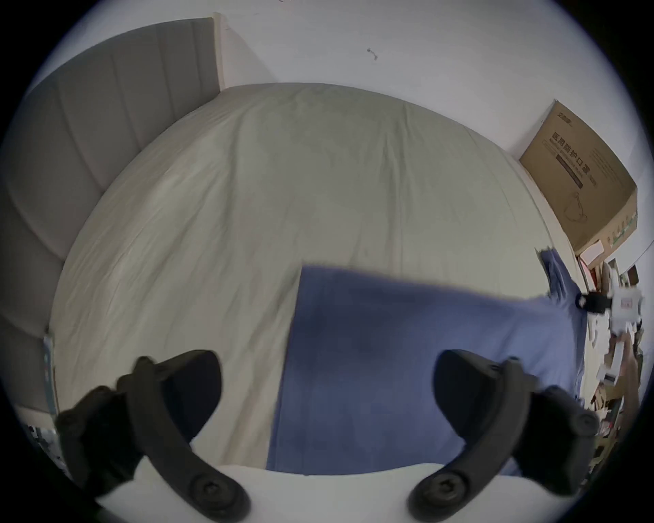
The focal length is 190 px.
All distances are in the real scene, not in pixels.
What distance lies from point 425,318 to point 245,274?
0.17m

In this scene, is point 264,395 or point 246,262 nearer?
point 264,395

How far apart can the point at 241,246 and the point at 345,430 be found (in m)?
0.18

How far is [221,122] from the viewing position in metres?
0.31

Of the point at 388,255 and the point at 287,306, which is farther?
the point at 388,255

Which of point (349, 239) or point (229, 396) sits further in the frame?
point (349, 239)

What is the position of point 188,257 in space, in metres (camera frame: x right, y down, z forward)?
(-0.139, -0.005, 0.162)

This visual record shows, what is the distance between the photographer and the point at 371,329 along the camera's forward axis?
0.492 feet

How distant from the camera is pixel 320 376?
12.9 cm

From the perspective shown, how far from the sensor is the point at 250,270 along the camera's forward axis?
16.4 cm

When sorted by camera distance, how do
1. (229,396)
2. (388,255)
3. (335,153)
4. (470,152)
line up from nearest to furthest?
1. (229,396)
2. (388,255)
3. (335,153)
4. (470,152)

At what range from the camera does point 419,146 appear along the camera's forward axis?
12.72 inches

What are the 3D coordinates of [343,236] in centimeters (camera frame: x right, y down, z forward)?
(1.6, -2.6, 19.2)

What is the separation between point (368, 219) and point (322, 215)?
51mm

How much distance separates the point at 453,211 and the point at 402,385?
239 millimetres

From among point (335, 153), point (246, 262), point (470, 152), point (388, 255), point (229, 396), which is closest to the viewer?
point (229, 396)

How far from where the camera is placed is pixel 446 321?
0.16m

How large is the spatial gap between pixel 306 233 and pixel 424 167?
25.1 cm

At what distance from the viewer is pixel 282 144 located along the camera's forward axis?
0.868ft

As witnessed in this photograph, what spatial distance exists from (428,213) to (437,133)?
377 millimetres

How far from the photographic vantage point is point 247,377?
0.403 ft

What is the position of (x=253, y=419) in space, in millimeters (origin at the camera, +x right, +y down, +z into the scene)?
(-55, 118, 108)

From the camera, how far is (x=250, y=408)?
112mm
